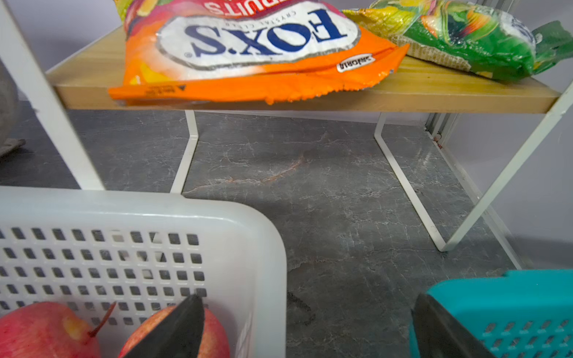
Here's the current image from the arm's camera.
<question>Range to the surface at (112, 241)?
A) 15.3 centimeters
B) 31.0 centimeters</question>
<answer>A</answer>
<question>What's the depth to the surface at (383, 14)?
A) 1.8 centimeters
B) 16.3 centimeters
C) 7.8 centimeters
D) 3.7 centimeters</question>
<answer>B</answer>
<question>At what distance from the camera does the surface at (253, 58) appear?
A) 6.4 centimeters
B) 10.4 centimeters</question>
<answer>B</answer>
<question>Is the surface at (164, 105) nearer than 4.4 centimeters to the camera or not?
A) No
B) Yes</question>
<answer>A</answer>
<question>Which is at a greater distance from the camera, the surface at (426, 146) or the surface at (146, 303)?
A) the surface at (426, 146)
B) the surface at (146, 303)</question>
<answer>A</answer>
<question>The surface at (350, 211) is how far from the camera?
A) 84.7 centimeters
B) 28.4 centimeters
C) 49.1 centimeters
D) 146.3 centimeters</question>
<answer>B</answer>
